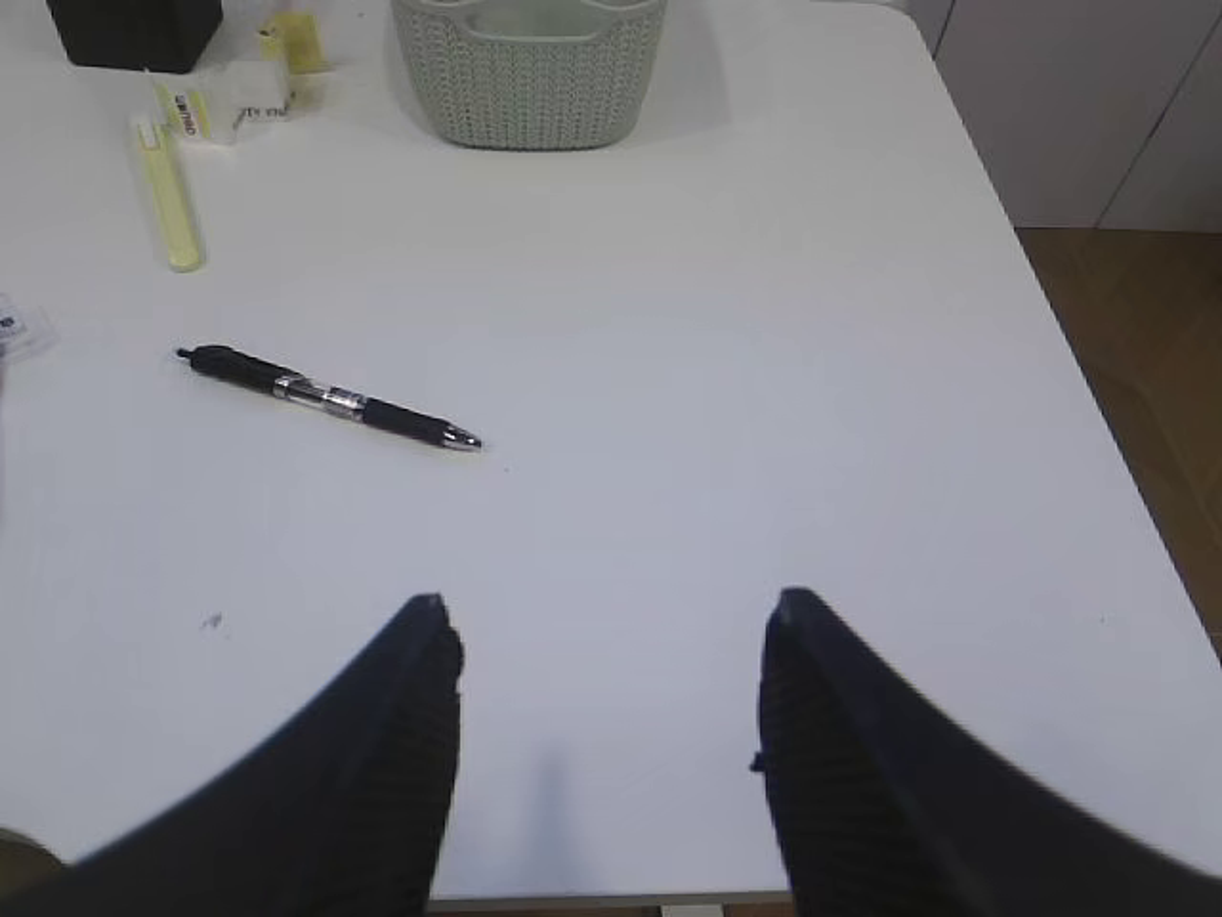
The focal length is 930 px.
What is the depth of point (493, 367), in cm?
44.5
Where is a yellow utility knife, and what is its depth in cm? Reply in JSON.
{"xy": [176, 220], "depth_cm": 48.0}
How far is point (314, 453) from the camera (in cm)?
40.7
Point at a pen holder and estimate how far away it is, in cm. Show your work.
Position in the image: (510, 75)
Edges: (411, 75), (650, 75)
Size in pixels = 650 - 411 = 239 px
Actual size ≈ 13.2 cm
Distance = focal length * actual size / size in pixels = 930 * 13.2 / 239 = 51.4 cm
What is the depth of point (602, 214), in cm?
52.2
